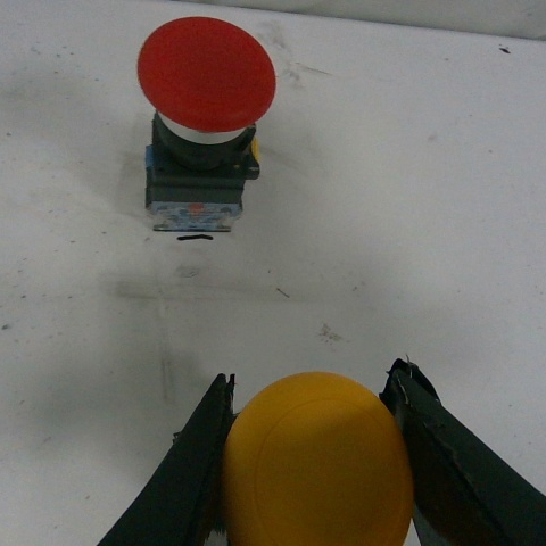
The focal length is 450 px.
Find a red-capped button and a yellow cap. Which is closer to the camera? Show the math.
Red-capped button: pixel (206, 76), depth ≈ 12.5 cm
Yellow cap: pixel (317, 471), depth ≈ 7.6 cm
Comparison: 7.6 < 12.5
Answer: yellow cap
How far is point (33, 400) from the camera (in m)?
0.155
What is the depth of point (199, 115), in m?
0.121
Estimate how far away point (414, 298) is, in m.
0.198
